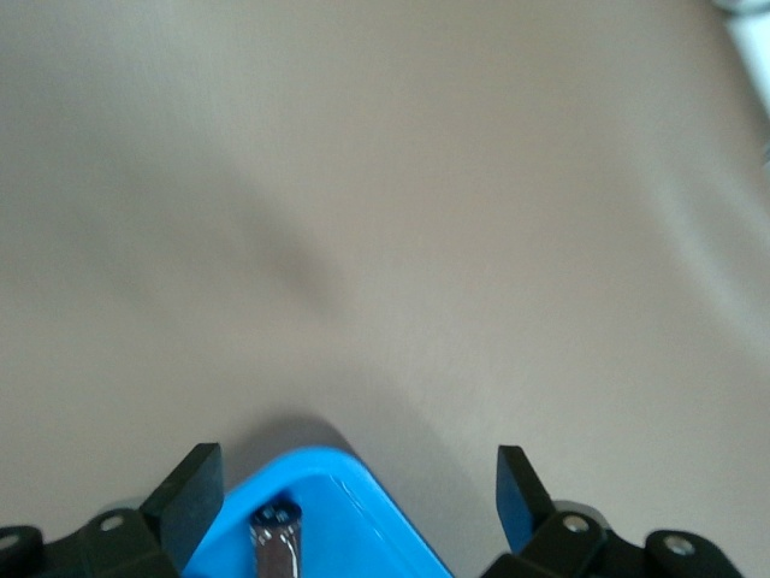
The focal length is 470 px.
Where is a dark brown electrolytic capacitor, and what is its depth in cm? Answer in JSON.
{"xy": [277, 523], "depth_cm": 25.1}
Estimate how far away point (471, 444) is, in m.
0.291
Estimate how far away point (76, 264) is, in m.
0.238
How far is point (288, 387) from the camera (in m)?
0.265
